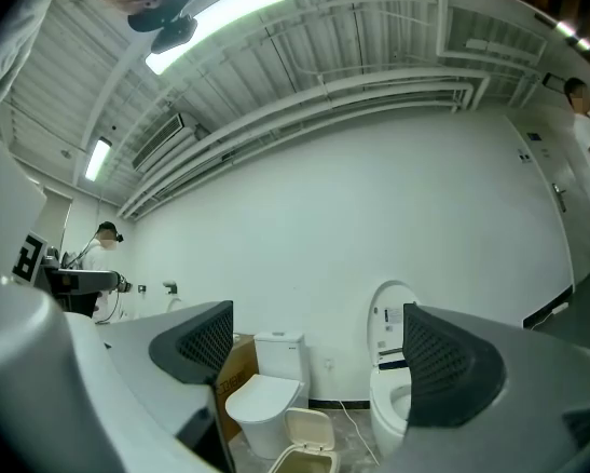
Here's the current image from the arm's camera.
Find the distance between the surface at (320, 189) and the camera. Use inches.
Somewhere near 55.1 inches.
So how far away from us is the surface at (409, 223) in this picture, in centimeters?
Looks like 105.3 centimeters.
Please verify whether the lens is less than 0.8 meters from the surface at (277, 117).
No
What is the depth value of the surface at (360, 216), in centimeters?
The depth is 121.0 centimeters.
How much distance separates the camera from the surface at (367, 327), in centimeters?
That's 96.9 centimeters.
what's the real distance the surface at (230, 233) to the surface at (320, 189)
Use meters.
I'd say 1.027 meters.
